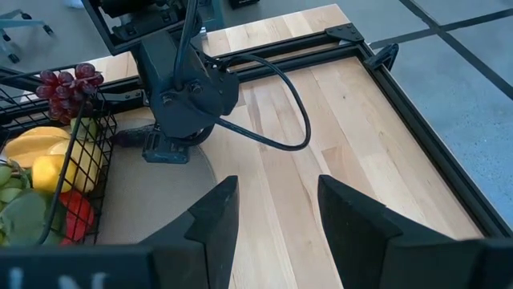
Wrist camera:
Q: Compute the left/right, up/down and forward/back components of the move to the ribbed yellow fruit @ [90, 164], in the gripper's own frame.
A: 25.0cm left, 10.4cm down, 24.3cm forward
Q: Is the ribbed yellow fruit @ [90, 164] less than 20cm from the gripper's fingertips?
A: No
